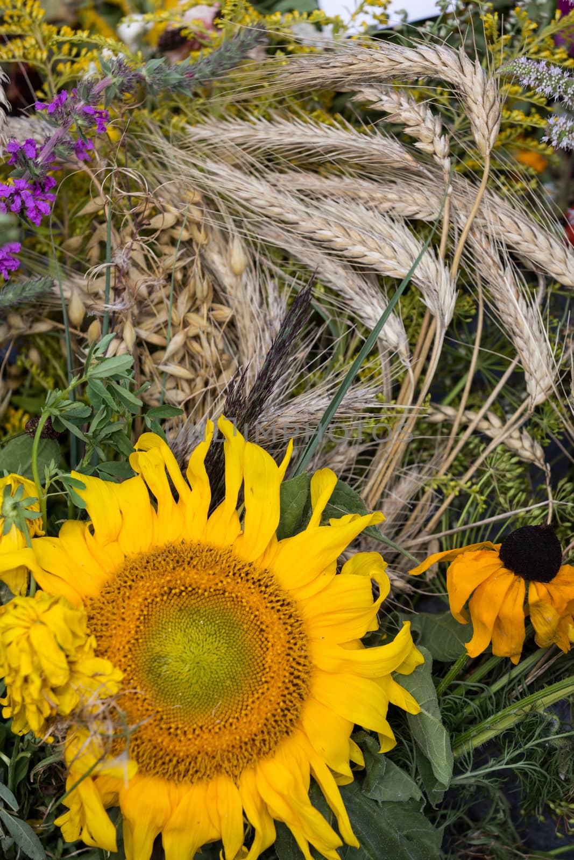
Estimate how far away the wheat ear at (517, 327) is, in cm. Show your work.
Edge pixels: (475, 228), (545, 398)
Physical span ≈ 6.2 cm
Span in pixels = sqrt((545 - 475)^2 + (398 - 228)^2) = 184 px
Focal length ≈ 1940 px
Distance from the camera = focal length * physical span / span in pixels = 1940 * 6.2 / 184 = 65.4 cm
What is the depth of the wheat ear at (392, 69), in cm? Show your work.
Edge pixels: (282, 66), (495, 139)
Physical span ≈ 7.4 cm
Span in pixels = sqrt((495 - 282)^2 + (139 - 66)^2) = 225 px
Distance from the camera = focal length * physical span / span in pixels = 1940 * 7.4 / 225 = 63.8 cm
